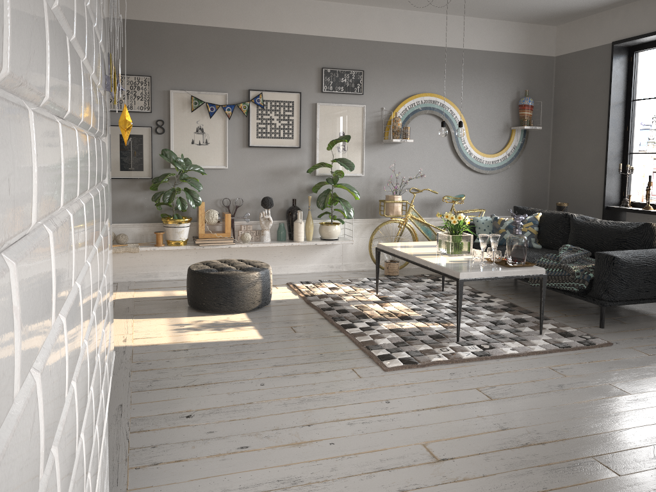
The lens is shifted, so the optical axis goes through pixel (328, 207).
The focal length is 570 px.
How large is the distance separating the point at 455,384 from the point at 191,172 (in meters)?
3.69

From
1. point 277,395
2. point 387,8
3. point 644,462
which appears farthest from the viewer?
point 387,8

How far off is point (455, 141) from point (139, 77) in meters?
3.65

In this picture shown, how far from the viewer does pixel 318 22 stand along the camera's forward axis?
620 centimetres

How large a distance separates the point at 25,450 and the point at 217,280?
165 inches

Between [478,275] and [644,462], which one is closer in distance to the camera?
[644,462]

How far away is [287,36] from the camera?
6.11 meters

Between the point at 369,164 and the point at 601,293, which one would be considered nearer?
the point at 601,293

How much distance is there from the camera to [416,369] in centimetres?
345

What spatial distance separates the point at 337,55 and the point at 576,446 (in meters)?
4.77

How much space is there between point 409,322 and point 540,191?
3.76 m

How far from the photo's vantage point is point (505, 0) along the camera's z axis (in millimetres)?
6060

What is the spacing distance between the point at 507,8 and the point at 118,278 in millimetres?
5127

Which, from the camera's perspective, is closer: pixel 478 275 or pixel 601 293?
pixel 478 275

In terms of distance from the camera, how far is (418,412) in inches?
113

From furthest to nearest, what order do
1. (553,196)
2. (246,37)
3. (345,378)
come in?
(553,196) → (246,37) → (345,378)

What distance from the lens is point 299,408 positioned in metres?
2.90

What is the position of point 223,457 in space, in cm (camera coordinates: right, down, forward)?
(-44, 106, 241)

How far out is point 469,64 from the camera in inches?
269

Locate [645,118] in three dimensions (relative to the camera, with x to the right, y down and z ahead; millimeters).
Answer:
(23739, -6613, 42388)

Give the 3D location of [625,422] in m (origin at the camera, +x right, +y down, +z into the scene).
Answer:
(1.47, 1.06, 2.79)

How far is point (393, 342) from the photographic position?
3.91m

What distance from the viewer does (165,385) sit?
3154 mm
